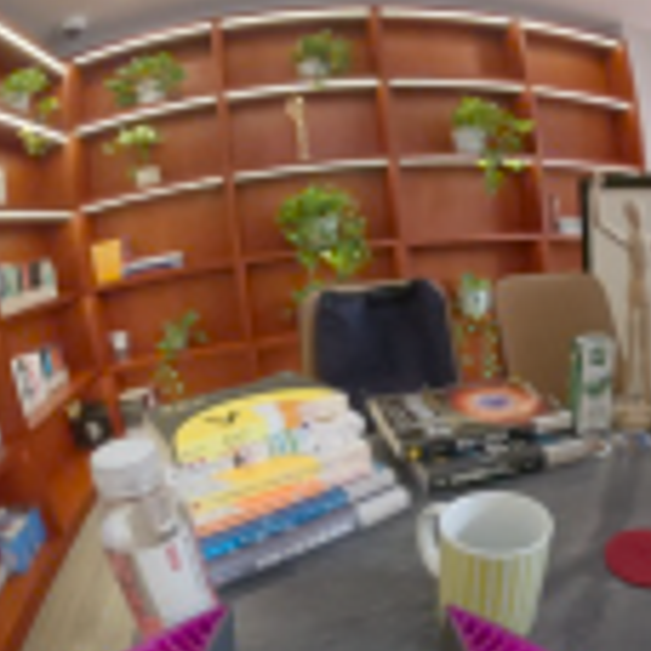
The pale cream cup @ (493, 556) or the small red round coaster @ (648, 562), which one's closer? the pale cream cup
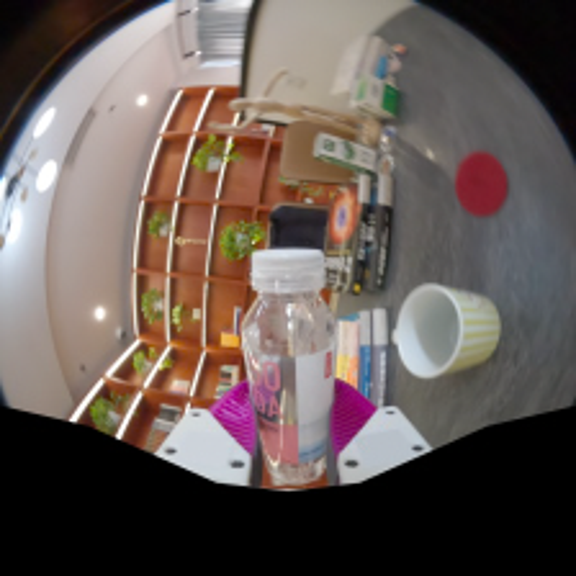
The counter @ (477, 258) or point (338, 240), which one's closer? the counter @ (477, 258)
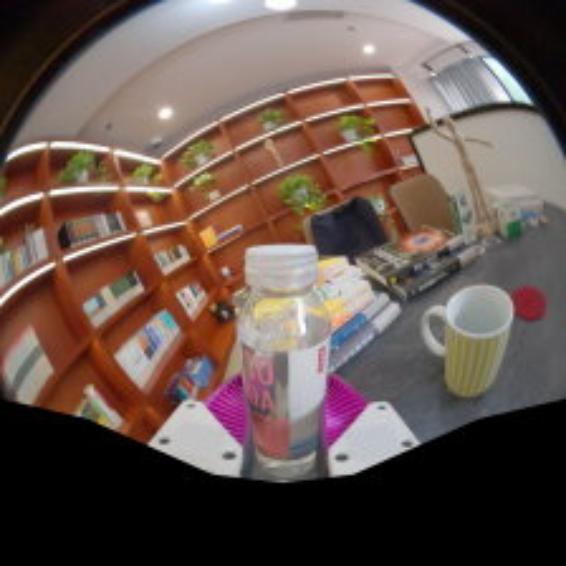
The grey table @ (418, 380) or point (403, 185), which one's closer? the grey table @ (418, 380)
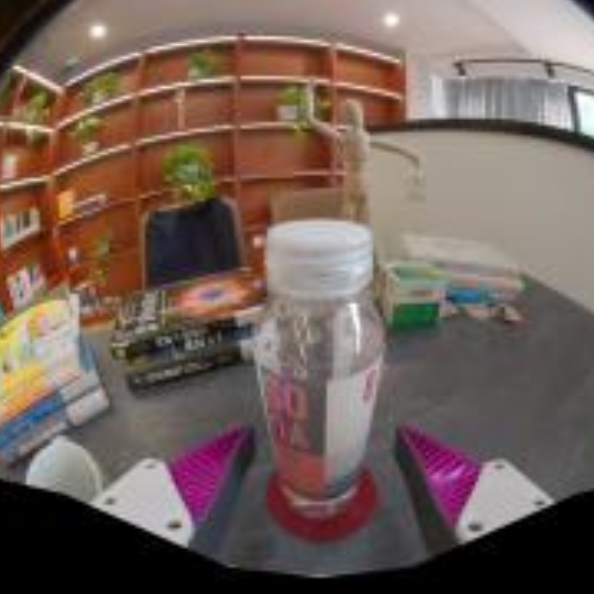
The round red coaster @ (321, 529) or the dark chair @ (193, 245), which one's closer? the round red coaster
